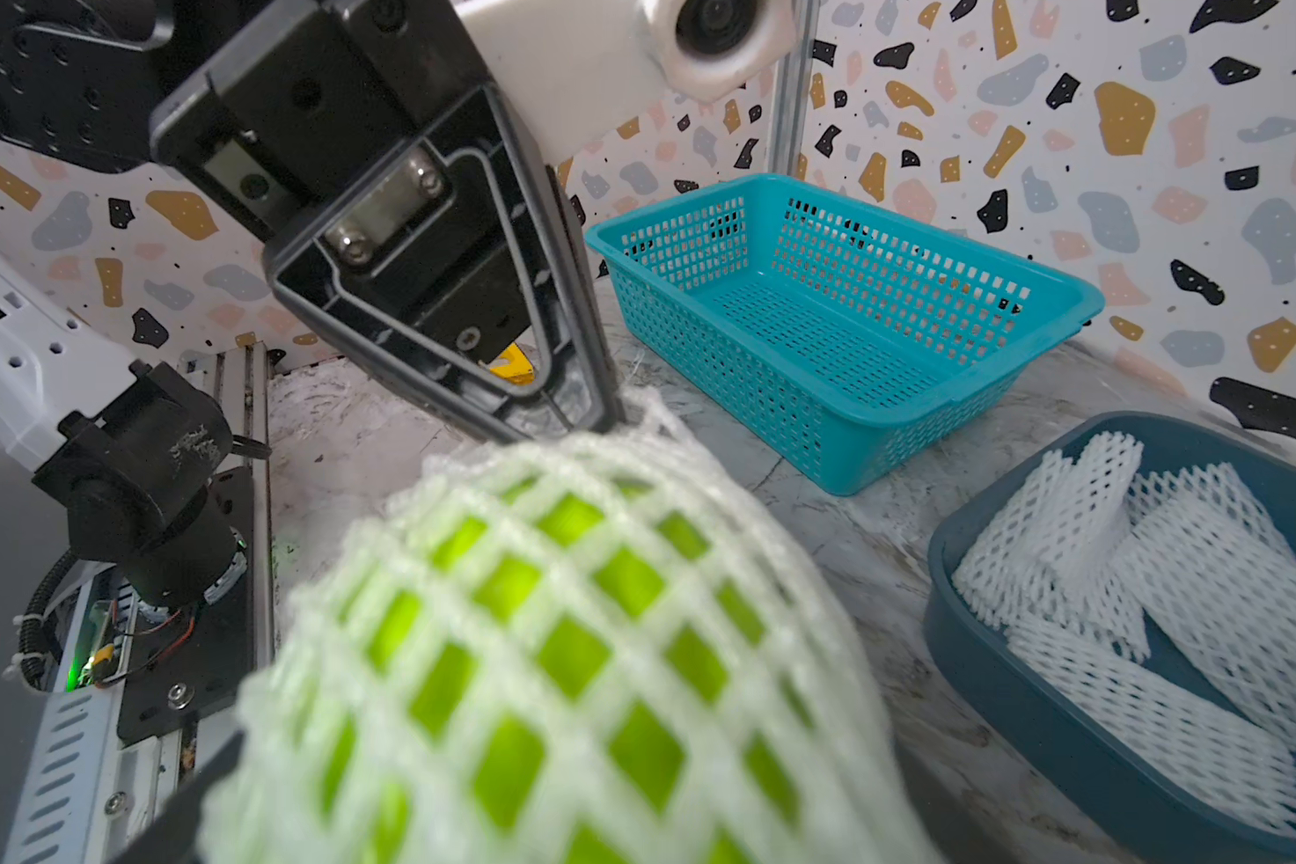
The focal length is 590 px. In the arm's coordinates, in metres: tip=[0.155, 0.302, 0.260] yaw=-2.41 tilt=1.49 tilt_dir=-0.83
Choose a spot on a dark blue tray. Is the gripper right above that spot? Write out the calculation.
Dark blue tray: pixel (1029, 730)
Going straight down, the gripper lands: below the picture
Error right in the picture ≈ 0.209 m
Error up in the picture ≈ 0.103 m
Picture right, in the arm's axes = (cos(yaw), sin(yaw)) = (cos(-2.41), sin(-2.41)) = (-0.744, -0.668)
Picture up, in the arm's axes = (-sin(yaw), cos(yaw)) = (0.668, -0.744)
Move = error right × picture right + error up × picture up = 0.209 × (-0.744, -0.668) + 0.103 × (0.668, -0.744) = (-0.087, -0.216) m
New position = tip + move = (0.155, 0.302) + (-0.087, -0.216) = (0.068, 0.086) m
Distance to move = √((-0.087)² + (-0.216)²) = 0.233 m
Lined up (within 0.02 m)? 0.233 ≥ 0.02, so no
